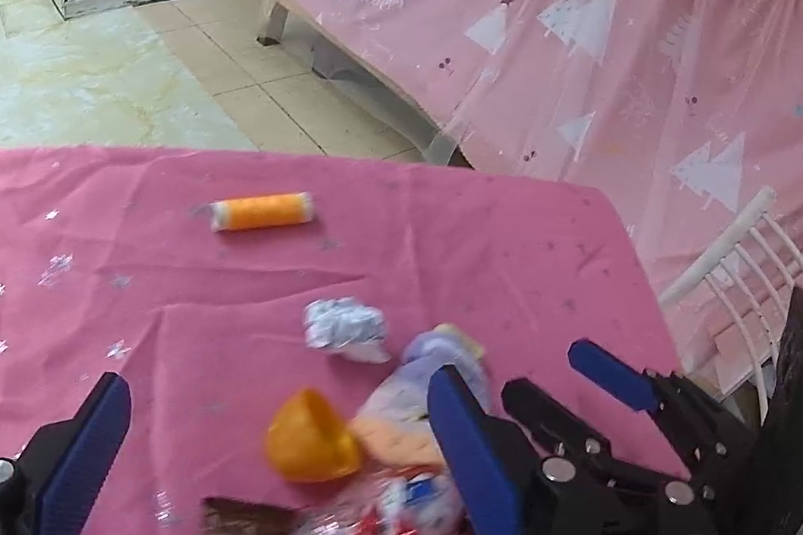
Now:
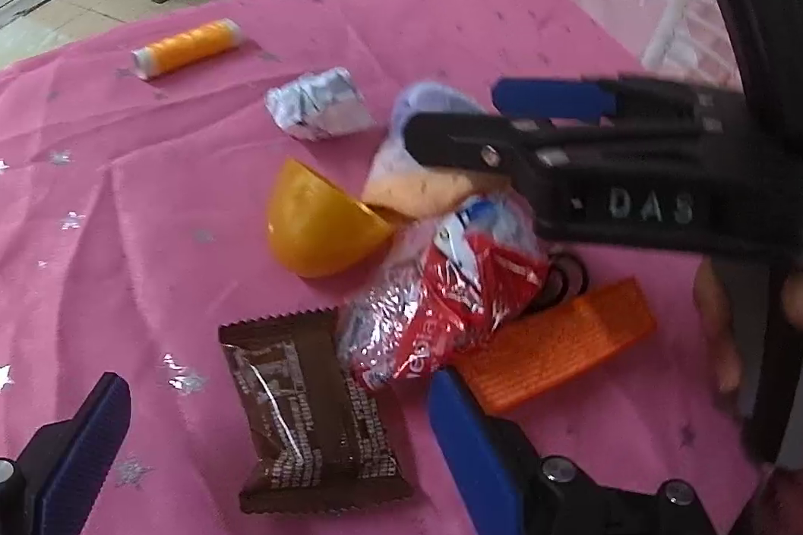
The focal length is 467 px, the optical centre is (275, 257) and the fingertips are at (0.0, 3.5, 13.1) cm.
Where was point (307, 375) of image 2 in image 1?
out of view
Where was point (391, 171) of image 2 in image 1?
[381, 413]
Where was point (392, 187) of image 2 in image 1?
[374, 430]
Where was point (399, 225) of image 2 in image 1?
[364, 466]
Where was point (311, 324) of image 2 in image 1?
[270, 516]
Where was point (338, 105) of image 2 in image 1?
[361, 345]
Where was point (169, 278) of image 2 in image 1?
[180, 435]
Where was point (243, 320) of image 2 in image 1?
[223, 496]
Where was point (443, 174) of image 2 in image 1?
[416, 437]
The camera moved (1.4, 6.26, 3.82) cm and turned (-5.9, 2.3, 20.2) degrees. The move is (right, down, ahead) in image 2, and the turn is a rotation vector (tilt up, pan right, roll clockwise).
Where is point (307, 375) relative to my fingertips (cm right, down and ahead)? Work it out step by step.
Same point in image 1: out of view, so can't triangulate
Depth by eye ≈ 13.0 cm
Right of the camera = (x − centre x) × depth ÷ focal length = (307 − 275) × 13.0 ÷ 467 = 0.9 cm
Down from the camera = (y − centre y) × depth ÷ focal length = (375 − 257) × 13.0 ÷ 467 = 3.3 cm
Offset = (right, down, depth) − fingertips = (0.9, 3.3, 13.0) − (0.0, 3.5, 13.1) = (0.9, -0.2, -0.1) cm
Between the fingers? yes
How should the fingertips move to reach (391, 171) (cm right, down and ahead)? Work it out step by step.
Same point in image 1: (381, 413)
Lens distortion: too large to triangulate
Depth by eye ≈ 16.3 cm
Right of the camera ≈ 4.2 cm
Down from the camera ≈ -3.1 cm
Offset = (right, down, depth) − fingertips = (4.2, -3.1, 16.3) − (0.0, 3.5, 13.1) = (4.2, -6.6, 3.2) cm
Between the fingers? no
